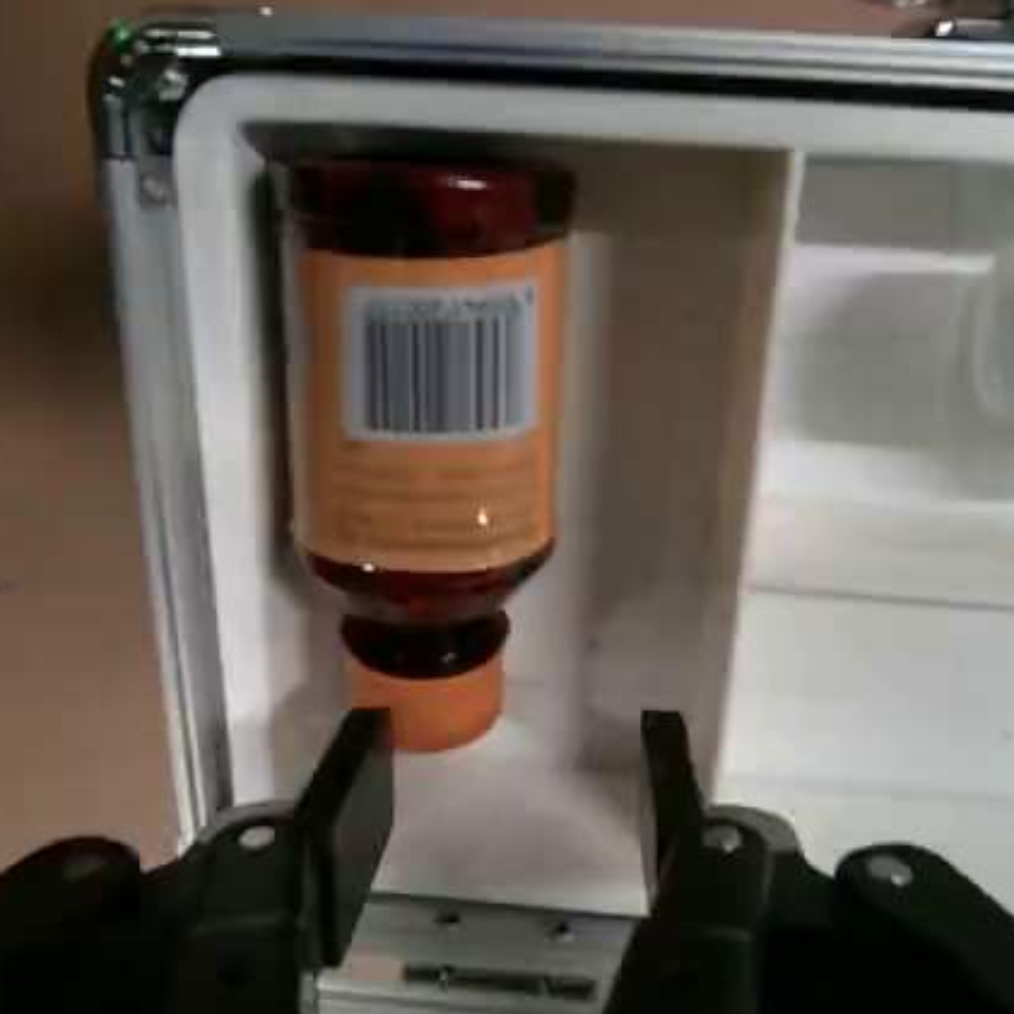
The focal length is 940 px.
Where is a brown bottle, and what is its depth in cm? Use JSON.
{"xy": [427, 261], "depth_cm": 12.6}
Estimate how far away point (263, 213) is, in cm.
13.5
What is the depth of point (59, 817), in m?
0.323
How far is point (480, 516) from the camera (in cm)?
14.2
